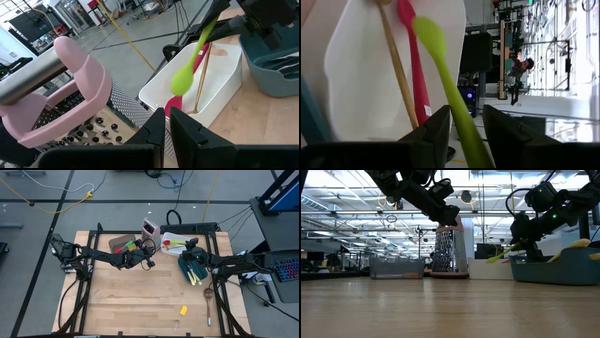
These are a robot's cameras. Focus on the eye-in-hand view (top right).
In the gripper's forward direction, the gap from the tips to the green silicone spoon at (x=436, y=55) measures 3.8 centimetres.
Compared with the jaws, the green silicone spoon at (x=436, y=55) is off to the left.
